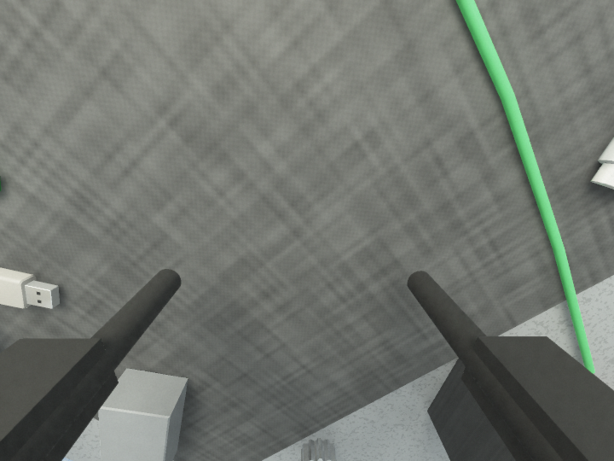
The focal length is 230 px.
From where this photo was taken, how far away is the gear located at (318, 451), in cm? about 17.5 centimetres
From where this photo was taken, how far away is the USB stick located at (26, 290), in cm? about 11.8 centimetres
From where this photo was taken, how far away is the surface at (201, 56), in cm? about 8.9 centimetres
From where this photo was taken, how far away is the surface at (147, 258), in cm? about 12.0 centimetres
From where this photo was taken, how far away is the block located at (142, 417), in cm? about 12.8 centimetres
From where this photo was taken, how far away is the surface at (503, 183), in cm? about 11.0 centimetres
